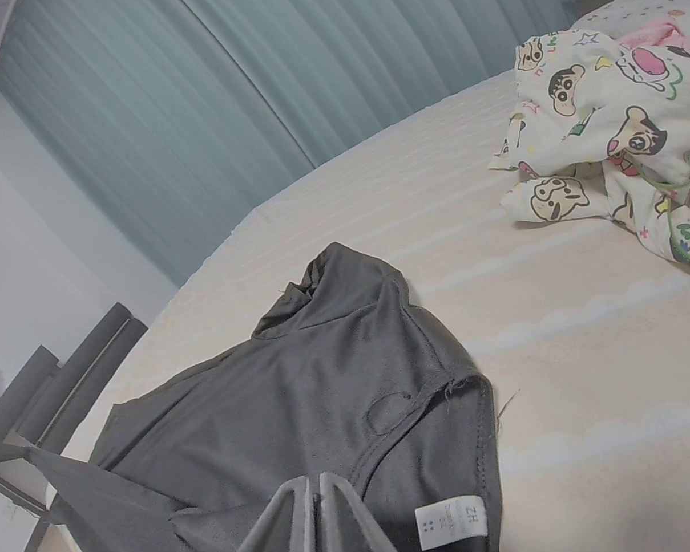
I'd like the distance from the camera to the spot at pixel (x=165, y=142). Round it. 162 centimetres or so.
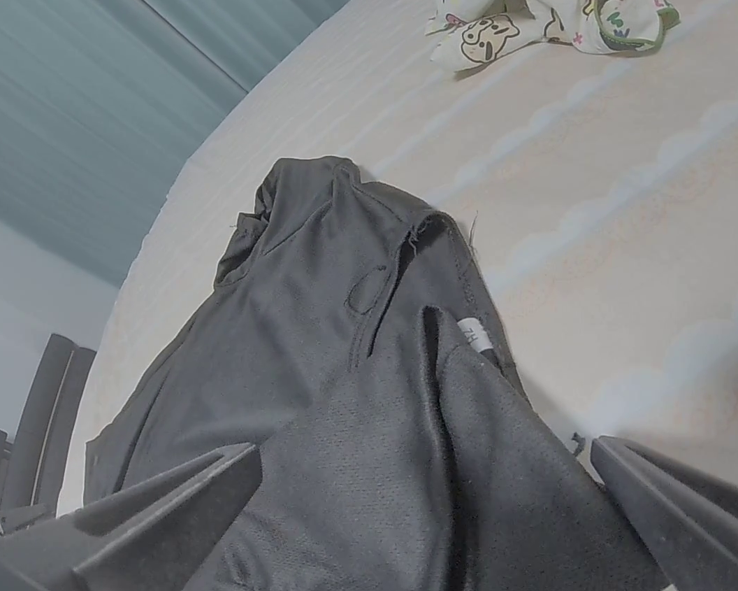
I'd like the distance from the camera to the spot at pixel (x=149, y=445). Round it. 32 centimetres or so.
